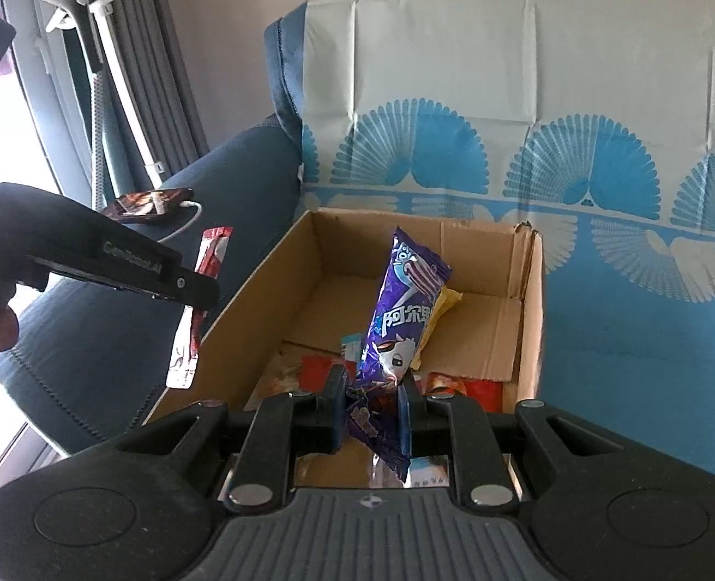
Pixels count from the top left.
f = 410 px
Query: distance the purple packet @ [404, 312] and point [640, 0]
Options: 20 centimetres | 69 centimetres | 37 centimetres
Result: 69 centimetres
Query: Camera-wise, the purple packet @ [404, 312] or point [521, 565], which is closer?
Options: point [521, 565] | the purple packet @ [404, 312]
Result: point [521, 565]
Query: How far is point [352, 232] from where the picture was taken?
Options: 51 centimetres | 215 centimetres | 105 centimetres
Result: 51 centimetres
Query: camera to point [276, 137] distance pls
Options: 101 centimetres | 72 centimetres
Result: 72 centimetres
